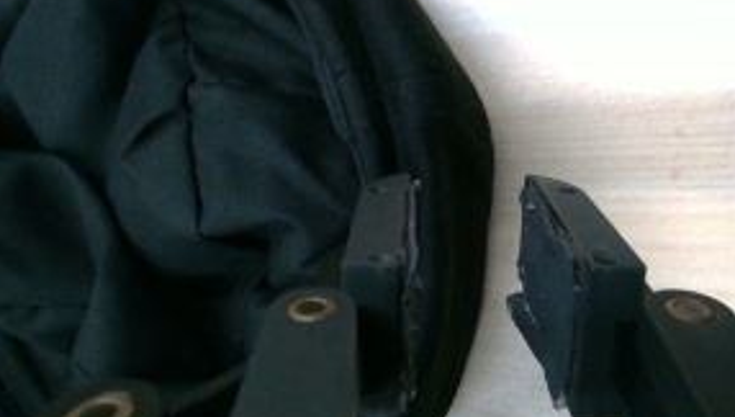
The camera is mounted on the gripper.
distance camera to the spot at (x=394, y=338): 7.9 centimeters
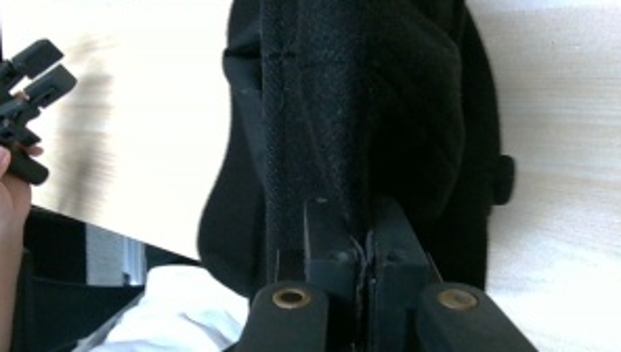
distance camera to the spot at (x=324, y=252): 8.1 centimeters
